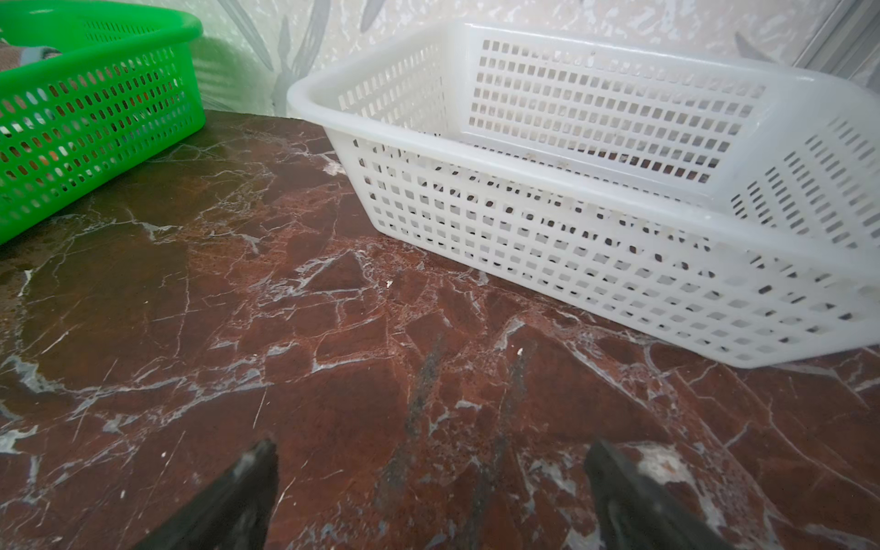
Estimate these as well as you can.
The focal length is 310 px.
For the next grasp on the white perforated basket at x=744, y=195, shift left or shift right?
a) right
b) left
a
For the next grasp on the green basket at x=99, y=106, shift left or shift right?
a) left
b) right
a
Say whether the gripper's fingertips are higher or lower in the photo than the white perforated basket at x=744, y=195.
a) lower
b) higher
a
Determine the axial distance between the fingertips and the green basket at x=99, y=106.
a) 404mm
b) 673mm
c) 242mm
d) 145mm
c
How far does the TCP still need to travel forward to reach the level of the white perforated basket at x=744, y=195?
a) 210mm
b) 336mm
a
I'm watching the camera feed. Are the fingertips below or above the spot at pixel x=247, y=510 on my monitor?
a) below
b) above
b
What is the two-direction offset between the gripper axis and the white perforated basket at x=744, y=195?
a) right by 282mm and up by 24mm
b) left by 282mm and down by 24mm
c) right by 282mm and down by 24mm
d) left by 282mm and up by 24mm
a
